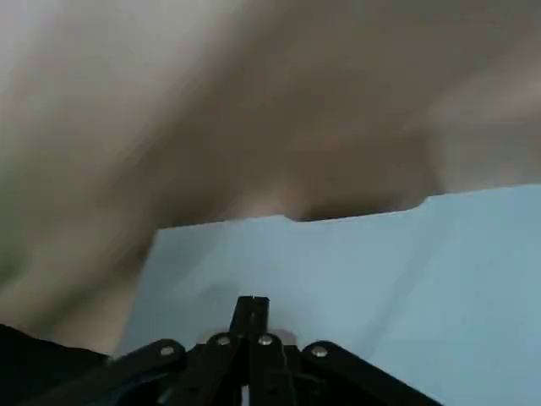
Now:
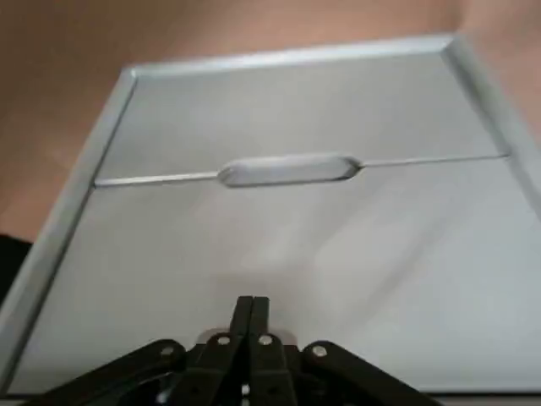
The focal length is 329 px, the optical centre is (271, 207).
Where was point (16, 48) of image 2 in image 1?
[145, 235]
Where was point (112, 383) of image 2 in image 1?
on the gripper
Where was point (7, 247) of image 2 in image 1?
[84, 359]
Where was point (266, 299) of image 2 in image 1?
on the gripper
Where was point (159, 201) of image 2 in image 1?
hidden
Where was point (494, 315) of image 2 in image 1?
out of view
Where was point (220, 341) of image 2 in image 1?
on the gripper
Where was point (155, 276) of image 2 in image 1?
out of view
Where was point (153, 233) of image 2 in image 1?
hidden
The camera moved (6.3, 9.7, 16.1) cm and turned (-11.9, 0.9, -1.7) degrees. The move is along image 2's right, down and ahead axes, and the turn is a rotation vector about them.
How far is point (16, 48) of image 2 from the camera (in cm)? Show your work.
Match in image 1: (145, 235)
Lens distortion: small
With the camera's turn undone = (145, 235) rotated by (11.9, -0.9, 1.7) degrees = (139, 162)
Disparity in x = 139 - 16 = 123 px
Pixels from centre = 139 - 271 = -132 px
Depth = (focal length * move right - pixels from centre * move ahead) / disparity = (329 * 6.3 - (-132) * 16.1) / 123 = (2072.7 - (-2125.2)) / 123 = 4197.9 / 123 = 34.1 cm
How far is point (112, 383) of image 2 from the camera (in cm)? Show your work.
Match in image 1: it moves with the camera, so can't triangulate
Depth: about 8.8 cm
